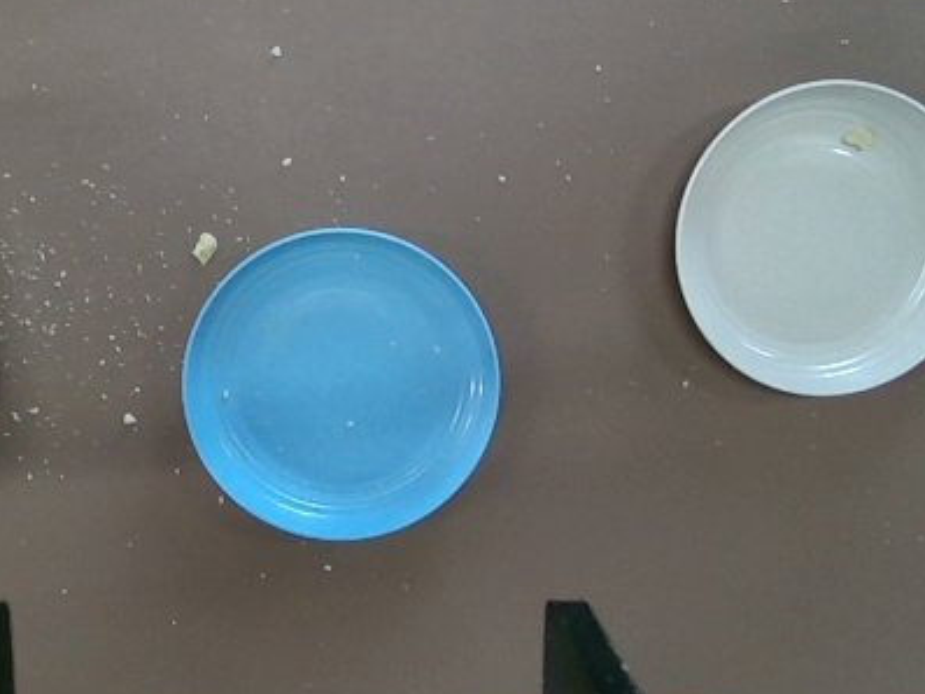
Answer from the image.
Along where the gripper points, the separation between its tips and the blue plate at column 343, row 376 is 41 cm.
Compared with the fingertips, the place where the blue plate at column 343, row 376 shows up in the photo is higher.
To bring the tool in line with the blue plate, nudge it right.
